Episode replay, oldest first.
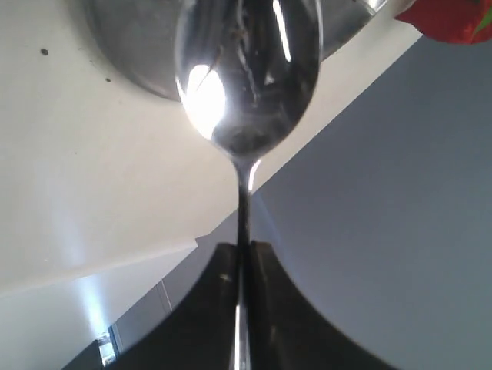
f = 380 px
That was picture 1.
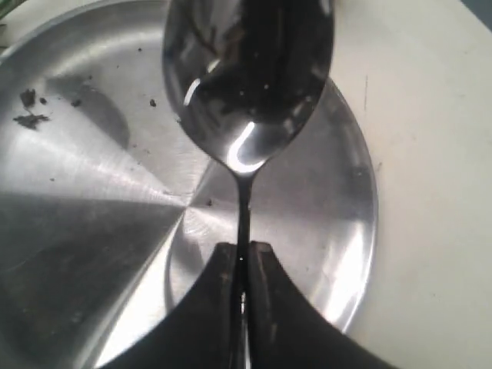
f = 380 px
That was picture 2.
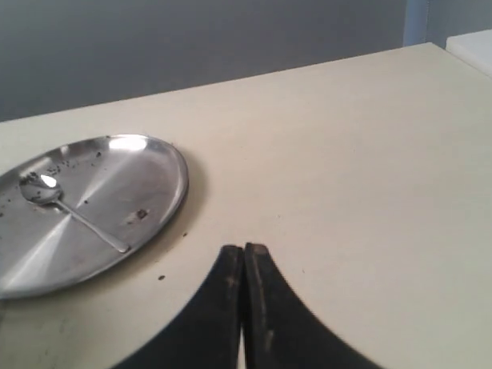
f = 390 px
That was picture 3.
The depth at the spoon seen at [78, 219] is 42 cm.
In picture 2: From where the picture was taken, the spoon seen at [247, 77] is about 11 cm away.
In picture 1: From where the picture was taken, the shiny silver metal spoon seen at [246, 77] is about 11 cm away.
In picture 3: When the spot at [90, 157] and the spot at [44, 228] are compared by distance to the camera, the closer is the spot at [44, 228].
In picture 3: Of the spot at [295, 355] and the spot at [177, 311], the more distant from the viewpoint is the spot at [177, 311].
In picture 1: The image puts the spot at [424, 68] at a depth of 71 cm.
